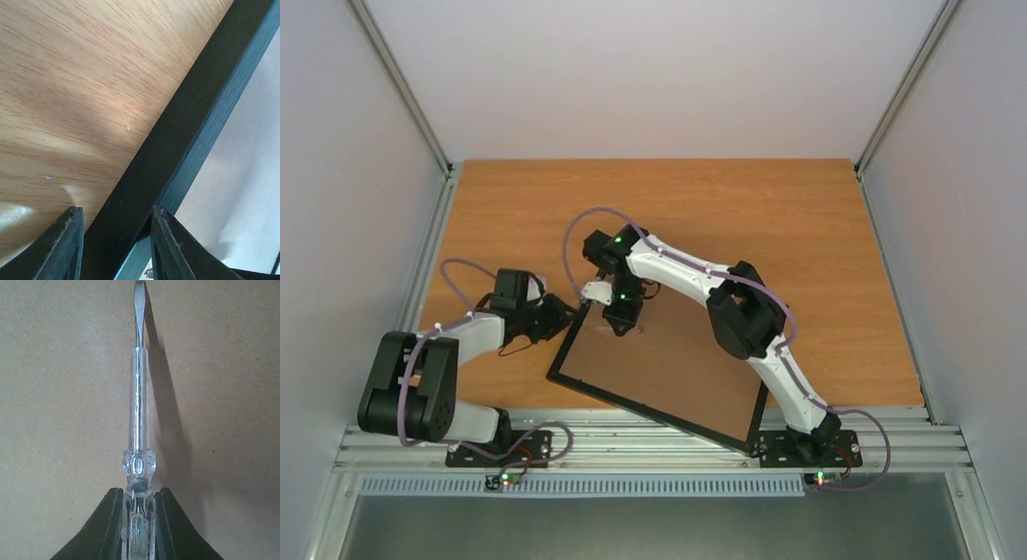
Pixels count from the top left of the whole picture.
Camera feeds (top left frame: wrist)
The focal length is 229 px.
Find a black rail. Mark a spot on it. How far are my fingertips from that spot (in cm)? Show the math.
Where the fingertips would meet: pixel (116, 219), depth ≈ 9.5 cm
Black rail: pixel (187, 116), depth ≈ 10.8 cm
Forward = object depth - fingertip depth = 10.8 - 9.5 = 1.3 cm
Right of the fingertips ≈ 3.4 cm
Down from the fingertips ≈ -4.4 cm
Total distance = √(forward² + right² + down²) = √(1.3² + 3.4² + (-4.4)²) = 5.7 cm
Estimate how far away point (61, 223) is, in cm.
7.5
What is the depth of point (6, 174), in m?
0.077
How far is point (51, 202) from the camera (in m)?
0.091
